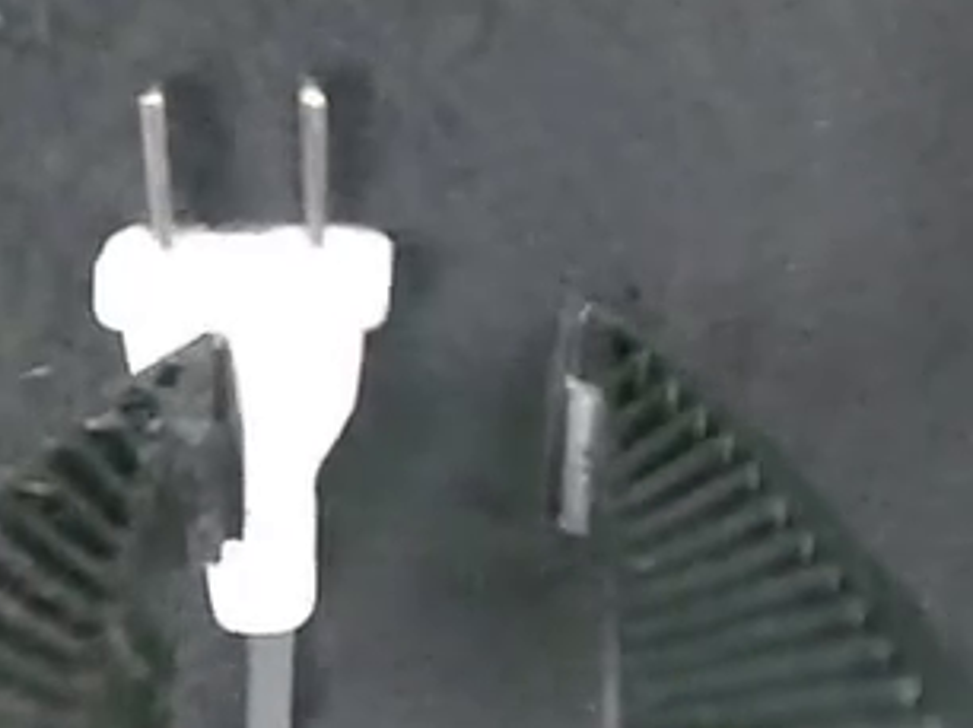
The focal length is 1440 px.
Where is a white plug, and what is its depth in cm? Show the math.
Pixel: (294, 297)
Endpoints: (97, 313), (356, 377)
Apparent span = sqrt((356 - 97)**2 + (377 - 313)**2) = 267 px
Physical span ~ 2.3 cm
Distance = focal length * physical span / apparent span = 1440 * 2.3 / 267 = 12.4 cm
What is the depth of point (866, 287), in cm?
13.2
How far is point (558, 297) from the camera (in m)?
0.13
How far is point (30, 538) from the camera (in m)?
0.10
